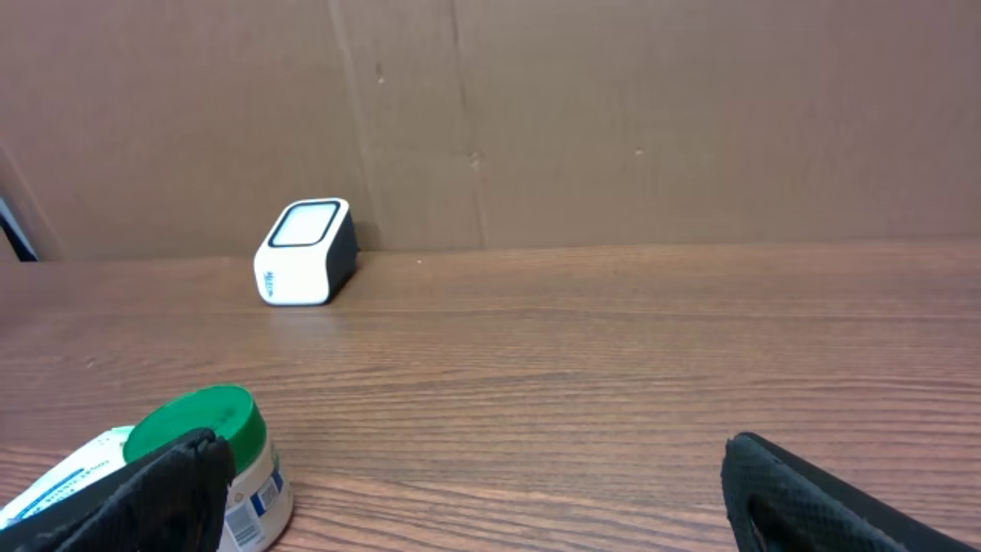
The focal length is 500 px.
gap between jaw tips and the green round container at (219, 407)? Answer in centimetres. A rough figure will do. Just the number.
24
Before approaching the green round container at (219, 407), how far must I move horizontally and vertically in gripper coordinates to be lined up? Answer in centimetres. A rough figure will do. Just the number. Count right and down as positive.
-15, 11
